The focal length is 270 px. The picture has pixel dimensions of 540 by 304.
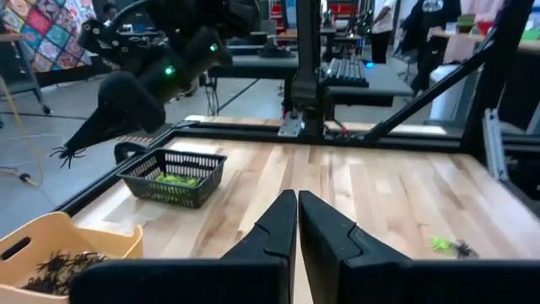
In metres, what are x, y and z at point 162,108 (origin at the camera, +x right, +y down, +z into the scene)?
(-0.107, -0.045, 0.265)

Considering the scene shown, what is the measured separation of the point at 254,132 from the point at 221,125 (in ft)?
0.343

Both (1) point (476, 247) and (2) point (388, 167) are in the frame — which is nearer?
(1) point (476, 247)

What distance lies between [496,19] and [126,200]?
30.00 inches

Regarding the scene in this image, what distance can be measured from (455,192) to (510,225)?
0.094 metres

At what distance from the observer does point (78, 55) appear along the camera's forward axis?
16.494ft

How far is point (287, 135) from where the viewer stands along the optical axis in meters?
0.677

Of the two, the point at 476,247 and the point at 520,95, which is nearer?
the point at 476,247

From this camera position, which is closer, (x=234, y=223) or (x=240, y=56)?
(x=234, y=223)

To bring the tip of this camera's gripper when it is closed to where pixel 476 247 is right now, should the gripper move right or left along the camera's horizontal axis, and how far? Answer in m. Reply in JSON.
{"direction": "right", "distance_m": 0.265}

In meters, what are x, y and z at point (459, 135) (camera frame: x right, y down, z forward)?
(0.460, -0.046, 0.666)

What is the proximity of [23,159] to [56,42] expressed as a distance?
337.0 centimetres

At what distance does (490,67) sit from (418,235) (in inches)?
15.43

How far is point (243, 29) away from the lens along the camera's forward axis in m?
0.351

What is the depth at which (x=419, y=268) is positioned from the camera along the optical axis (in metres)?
0.035

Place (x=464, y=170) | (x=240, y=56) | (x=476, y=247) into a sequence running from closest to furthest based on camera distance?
(x=476, y=247) → (x=464, y=170) → (x=240, y=56)

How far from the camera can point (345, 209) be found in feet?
1.464

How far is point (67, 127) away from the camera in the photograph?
3.165 meters

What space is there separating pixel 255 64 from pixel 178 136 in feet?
1.334

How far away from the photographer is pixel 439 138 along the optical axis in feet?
2.163

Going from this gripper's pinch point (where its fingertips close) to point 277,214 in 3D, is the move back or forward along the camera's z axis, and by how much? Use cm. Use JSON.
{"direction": "back", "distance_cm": 2.8}

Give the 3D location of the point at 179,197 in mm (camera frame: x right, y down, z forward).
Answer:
(-151, 69, 442)

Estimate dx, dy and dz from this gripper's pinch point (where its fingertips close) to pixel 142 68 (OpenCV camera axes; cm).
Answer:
(-15.6, -11.5, 19.6)

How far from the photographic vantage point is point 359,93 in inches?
35.39

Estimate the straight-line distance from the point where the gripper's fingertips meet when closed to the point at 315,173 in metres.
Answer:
0.447

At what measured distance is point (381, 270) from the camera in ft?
0.141

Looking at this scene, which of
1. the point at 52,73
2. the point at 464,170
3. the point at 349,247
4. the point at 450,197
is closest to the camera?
the point at 349,247
